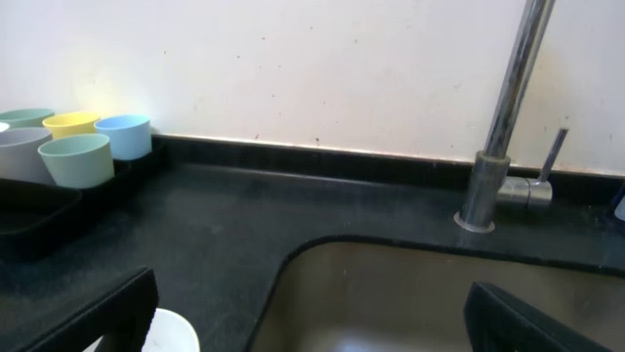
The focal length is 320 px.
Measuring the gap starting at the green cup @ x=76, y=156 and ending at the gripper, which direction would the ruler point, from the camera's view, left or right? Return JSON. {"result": "right"}
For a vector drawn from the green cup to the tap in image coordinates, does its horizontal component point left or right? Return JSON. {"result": "right"}
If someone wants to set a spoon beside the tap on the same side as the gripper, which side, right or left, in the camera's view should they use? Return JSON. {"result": "left"}
